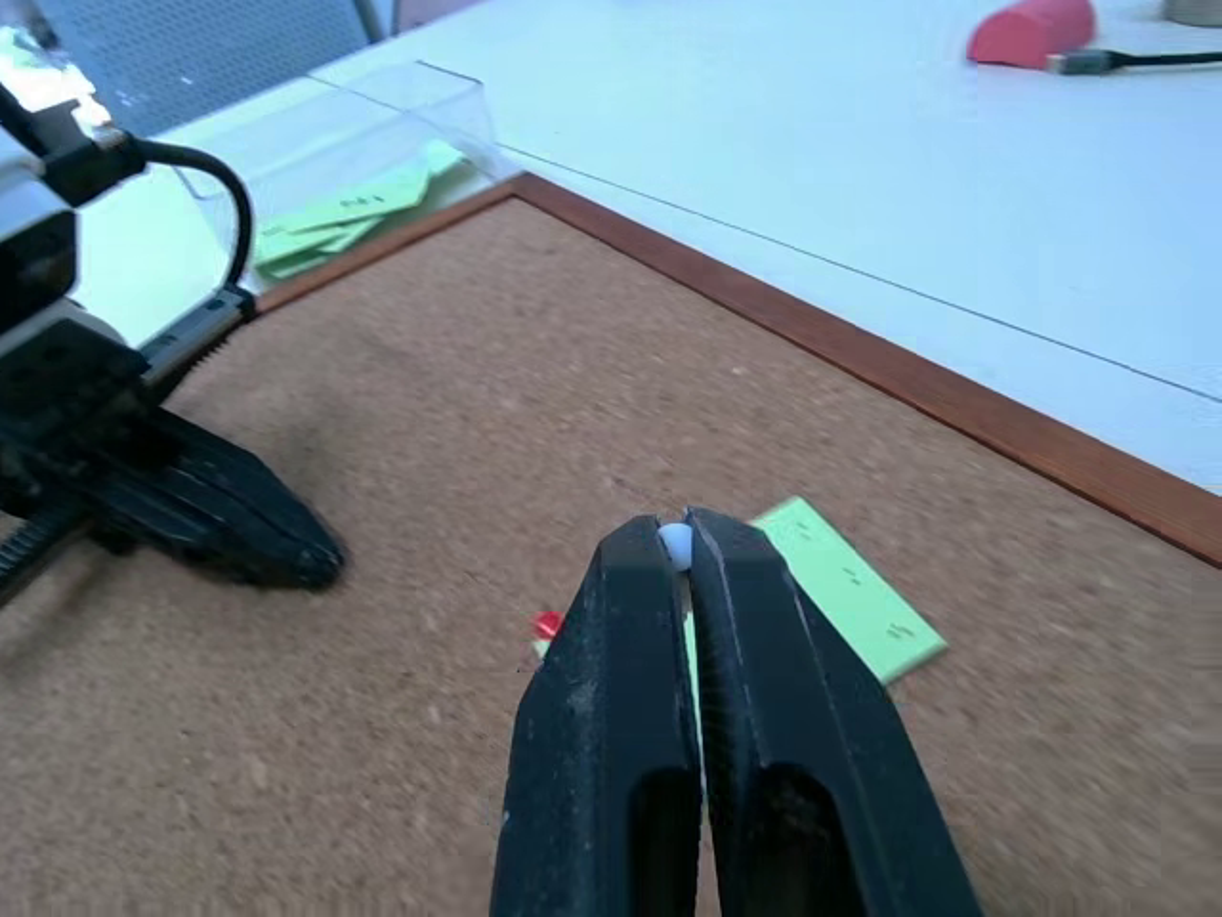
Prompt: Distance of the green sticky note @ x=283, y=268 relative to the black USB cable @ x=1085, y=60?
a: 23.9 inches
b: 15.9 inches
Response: b

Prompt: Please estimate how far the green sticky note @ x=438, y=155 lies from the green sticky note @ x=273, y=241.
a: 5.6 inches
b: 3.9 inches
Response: b

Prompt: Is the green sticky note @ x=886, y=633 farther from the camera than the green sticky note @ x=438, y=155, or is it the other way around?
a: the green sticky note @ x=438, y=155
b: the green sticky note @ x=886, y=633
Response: a

